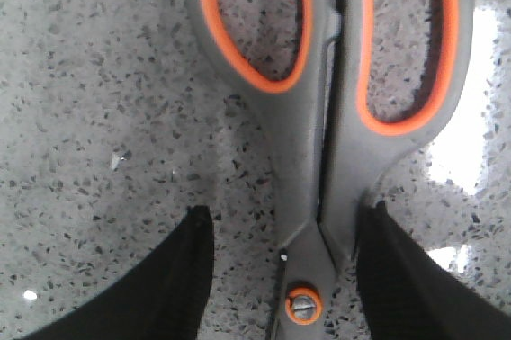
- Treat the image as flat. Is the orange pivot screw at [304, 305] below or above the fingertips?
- The orange pivot screw at [304, 305] appears below the fingertips in the image.
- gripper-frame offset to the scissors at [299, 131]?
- Relative to the jaws and in their own frame, the scissors at [299, 131] are 0.1 inches right, 0.9 inches up and 0.8 inches forward.
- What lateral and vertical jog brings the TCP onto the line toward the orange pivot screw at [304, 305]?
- Along its own axes, the gripper should go toward the orange pivot screw at [304, 305] by 0.2 inches right and 1.0 inches down.
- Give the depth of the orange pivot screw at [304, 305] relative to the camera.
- The estimated depth of the orange pivot screw at [304, 305] from the camera is 5.1 inches.
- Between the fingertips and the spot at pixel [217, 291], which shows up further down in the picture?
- The spot at pixel [217, 291] is further down in the picture.
